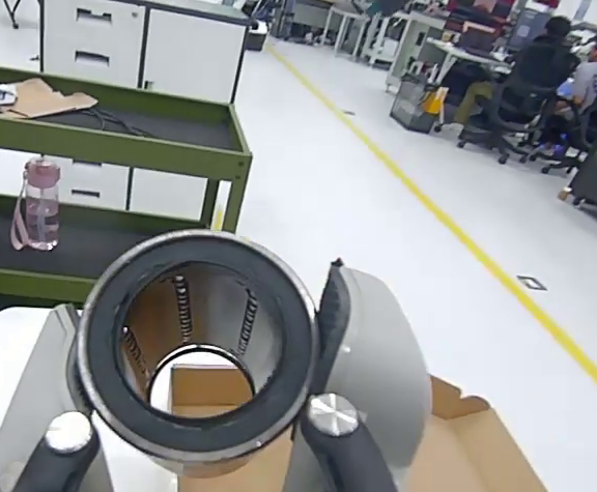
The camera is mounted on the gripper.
Question: distance from camera to the green cart at (28, 137) in feet?
Answer: Around 2.6 ft

Question: Pixel (81, 75) and pixel (402, 211): how much farther off is the second one in feet?
Answer: Around 3.6 ft

Question: Compute the depth of pixel (300, 204) in camera coordinates. In feet, please.
Answer: Around 8.3 ft

Question: Quick one: pixel (578, 77) or pixel (515, 354), which is farther out from the camera?
Answer: Pixel (578, 77)

Question: How far is pixel (578, 77) away from the green cart at (28, 137) in feet?
Answer: Around 13.6 ft

